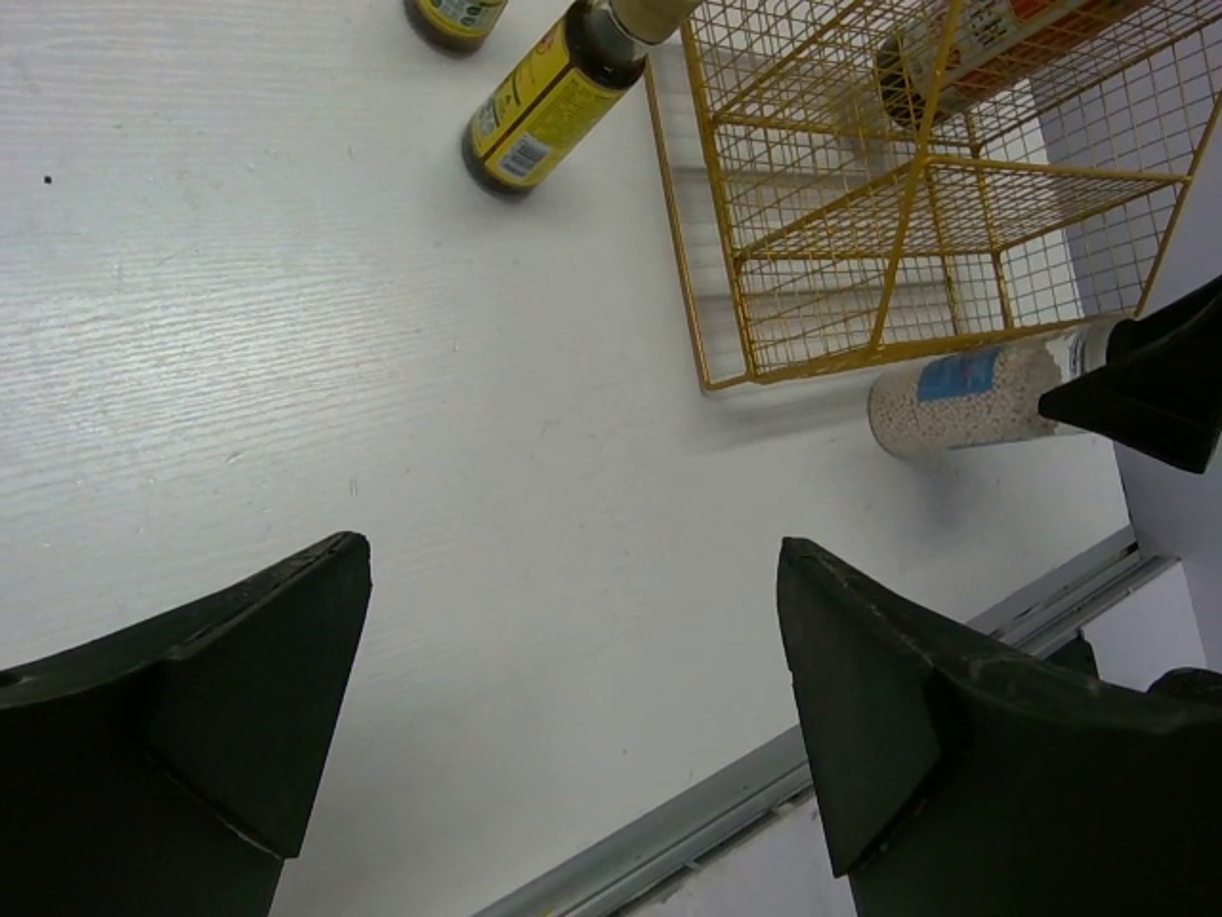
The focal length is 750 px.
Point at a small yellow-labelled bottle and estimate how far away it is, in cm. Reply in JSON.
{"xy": [587, 62], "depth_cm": 28.2}
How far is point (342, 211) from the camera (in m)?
0.335
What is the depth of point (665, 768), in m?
0.397
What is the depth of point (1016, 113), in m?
0.522
